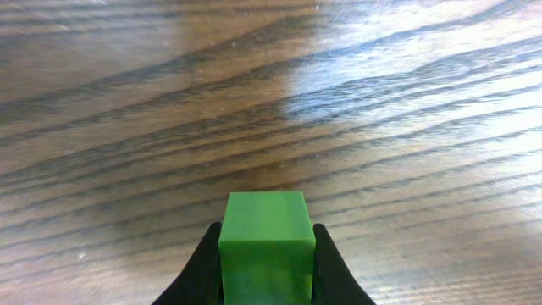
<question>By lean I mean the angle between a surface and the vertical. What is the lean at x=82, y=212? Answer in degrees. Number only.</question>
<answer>90</answer>
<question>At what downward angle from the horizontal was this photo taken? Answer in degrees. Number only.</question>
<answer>70</answer>
